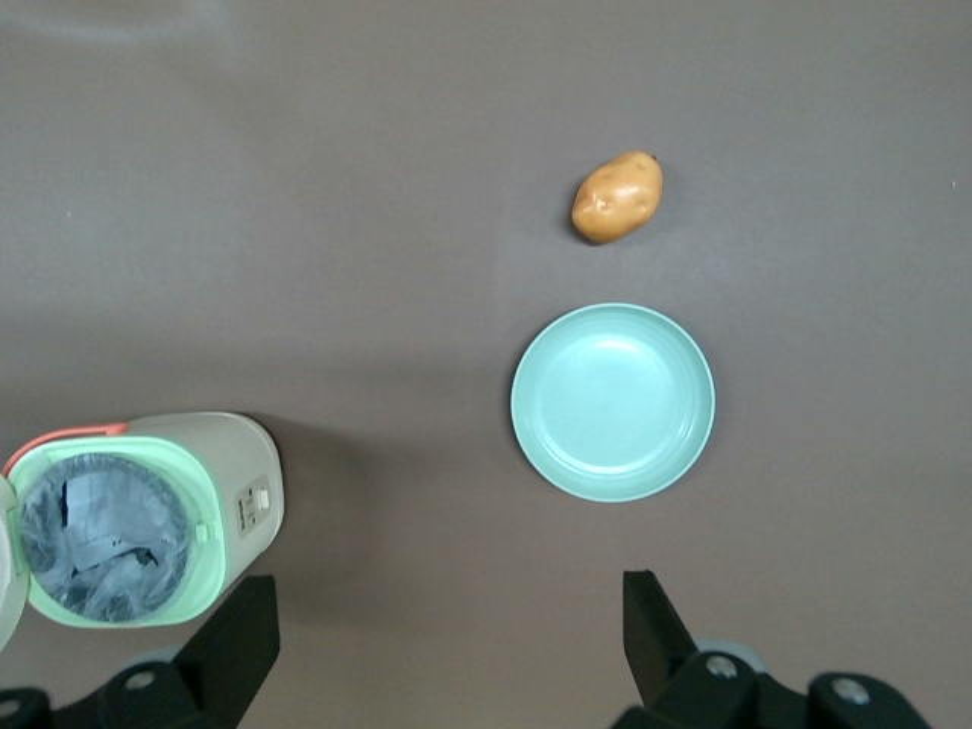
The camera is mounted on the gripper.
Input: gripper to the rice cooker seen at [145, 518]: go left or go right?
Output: left
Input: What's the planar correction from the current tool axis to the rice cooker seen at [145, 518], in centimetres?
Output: left by 26.6cm, down by 10.6cm
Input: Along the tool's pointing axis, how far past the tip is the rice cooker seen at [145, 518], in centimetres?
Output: approx. 29.1cm
